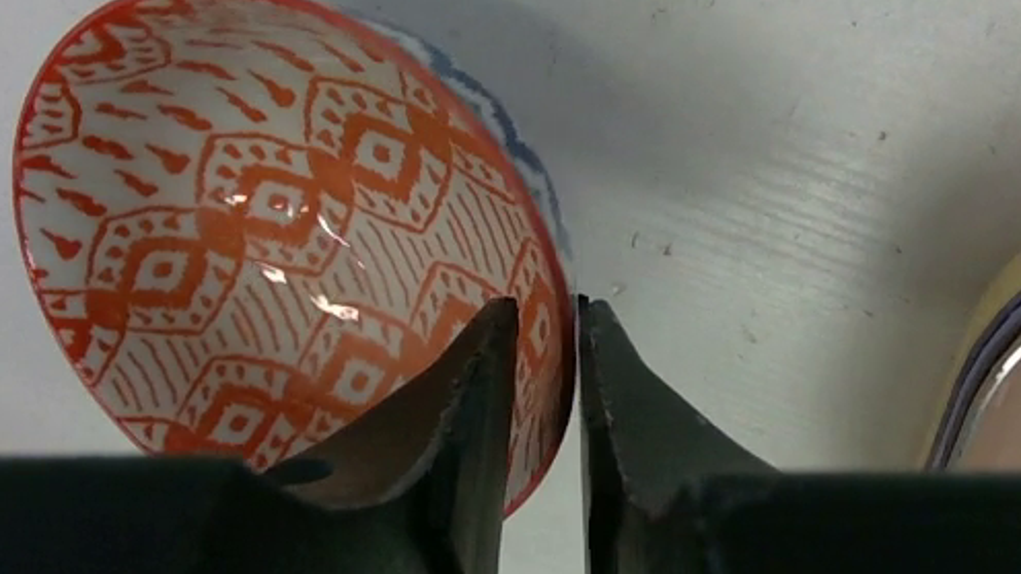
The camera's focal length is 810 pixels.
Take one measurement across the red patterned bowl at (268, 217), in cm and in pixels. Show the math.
Actual size: about 10.9 cm
Edge pixels: (14, 187), (562, 278)
Size in pixels = sqrt((562 - 14)^2 + (278 - 187)^2) = 556 px
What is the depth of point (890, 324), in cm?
18.9
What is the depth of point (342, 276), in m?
0.181
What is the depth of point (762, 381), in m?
0.202
